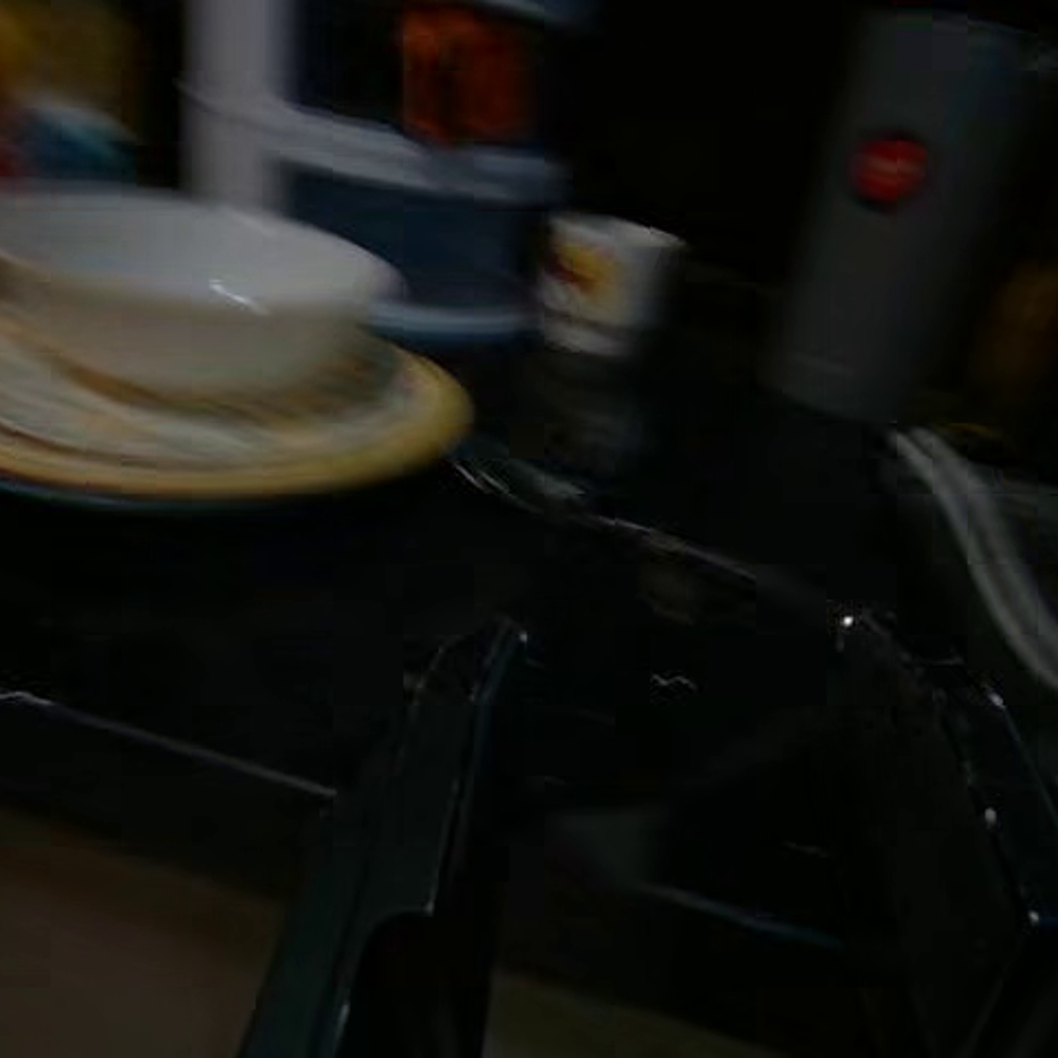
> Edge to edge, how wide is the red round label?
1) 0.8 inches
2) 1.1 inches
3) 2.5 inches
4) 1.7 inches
4
